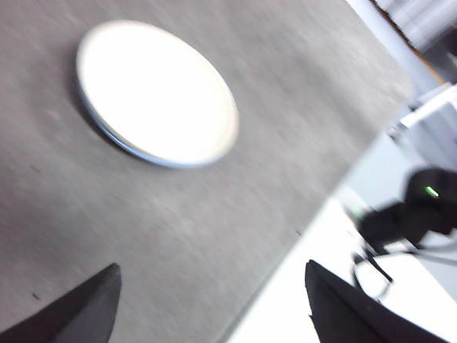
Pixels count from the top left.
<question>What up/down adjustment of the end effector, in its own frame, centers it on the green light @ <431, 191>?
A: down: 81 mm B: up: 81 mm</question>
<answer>A</answer>
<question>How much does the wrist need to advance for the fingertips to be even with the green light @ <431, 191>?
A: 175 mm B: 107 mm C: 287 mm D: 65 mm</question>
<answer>C</answer>
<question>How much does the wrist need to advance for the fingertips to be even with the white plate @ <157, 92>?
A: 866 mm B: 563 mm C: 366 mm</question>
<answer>C</answer>
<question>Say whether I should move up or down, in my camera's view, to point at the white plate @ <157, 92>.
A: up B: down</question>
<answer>A</answer>
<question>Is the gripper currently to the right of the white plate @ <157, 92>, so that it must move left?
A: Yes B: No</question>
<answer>A</answer>
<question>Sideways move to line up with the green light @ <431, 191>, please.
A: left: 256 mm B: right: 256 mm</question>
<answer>B</answer>
